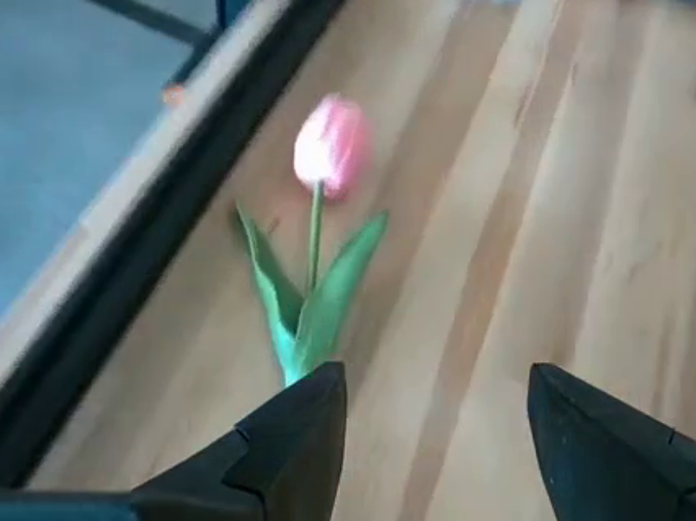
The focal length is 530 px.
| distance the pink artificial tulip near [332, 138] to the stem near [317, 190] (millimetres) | 24 |
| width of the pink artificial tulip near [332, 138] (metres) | 0.033 |
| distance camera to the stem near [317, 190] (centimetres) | 24.1 |
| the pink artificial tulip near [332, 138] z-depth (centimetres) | 23.9 |
